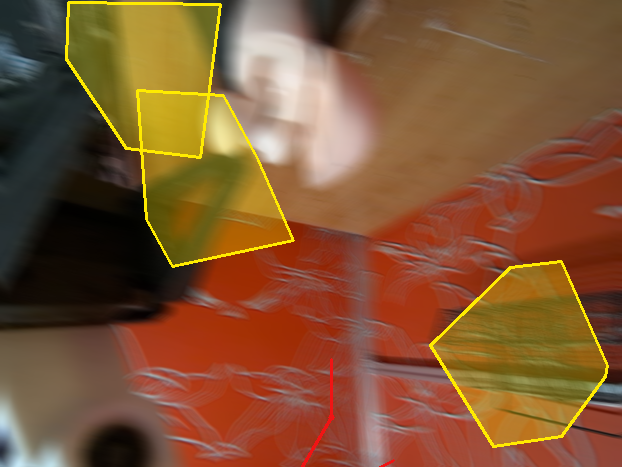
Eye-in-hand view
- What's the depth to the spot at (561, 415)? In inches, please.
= 19.3
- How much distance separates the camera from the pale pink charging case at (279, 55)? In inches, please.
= 2.7
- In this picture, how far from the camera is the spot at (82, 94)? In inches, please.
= 2.6
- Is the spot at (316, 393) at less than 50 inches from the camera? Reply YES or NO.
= YES
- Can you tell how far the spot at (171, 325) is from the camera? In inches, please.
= 25.4
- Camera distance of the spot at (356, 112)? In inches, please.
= 3.0
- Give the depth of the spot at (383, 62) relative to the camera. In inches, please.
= 14.7
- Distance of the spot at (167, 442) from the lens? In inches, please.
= 3.9
